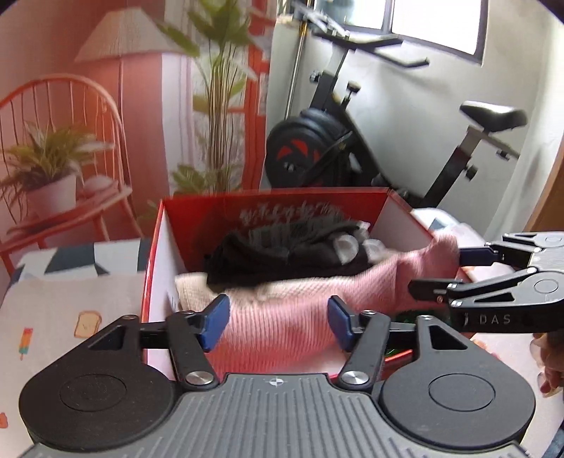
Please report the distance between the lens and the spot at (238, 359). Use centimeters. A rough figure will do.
18 centimeters
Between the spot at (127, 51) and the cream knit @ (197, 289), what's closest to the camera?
The cream knit @ (197, 289)
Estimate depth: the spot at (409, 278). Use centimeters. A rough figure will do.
23 centimeters
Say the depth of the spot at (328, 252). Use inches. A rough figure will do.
10 inches
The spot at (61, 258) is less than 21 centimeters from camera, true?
No
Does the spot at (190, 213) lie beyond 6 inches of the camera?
Yes
